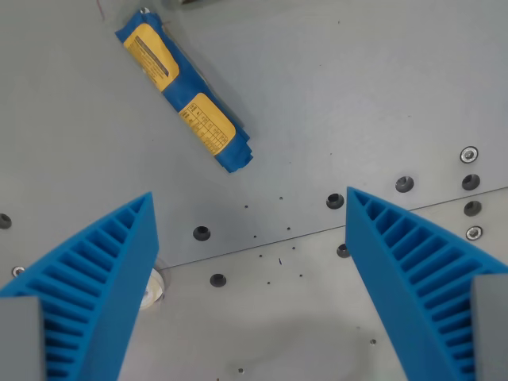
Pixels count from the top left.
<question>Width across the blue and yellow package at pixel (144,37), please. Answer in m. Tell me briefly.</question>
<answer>I'd put it at 0.036m.</answer>
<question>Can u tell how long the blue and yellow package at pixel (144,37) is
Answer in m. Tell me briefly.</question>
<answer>Probably 0.150m.</answer>
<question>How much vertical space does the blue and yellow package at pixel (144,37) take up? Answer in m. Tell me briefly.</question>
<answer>Its top is 0.037m up.</answer>
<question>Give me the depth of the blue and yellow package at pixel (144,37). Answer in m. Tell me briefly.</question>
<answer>Somewhere near 0.383m.</answer>
